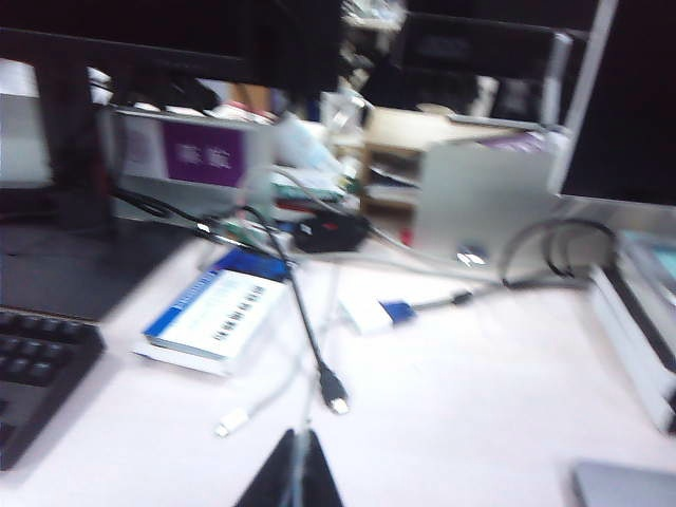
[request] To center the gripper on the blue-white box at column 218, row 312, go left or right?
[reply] Left, I think.
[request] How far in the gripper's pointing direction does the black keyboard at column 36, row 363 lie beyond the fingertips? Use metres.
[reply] Roughly 0.238 m.
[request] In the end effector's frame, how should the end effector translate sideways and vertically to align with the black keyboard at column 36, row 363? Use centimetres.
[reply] Move 25.0 cm left and 19.3 cm down.
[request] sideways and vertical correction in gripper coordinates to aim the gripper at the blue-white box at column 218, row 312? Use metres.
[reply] Shift 0.128 m left and 0.213 m down.
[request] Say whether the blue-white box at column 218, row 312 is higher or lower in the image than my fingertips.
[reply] The blue-white box at column 218, row 312 is higher in the image.
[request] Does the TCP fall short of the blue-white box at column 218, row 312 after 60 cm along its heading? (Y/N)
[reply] N.
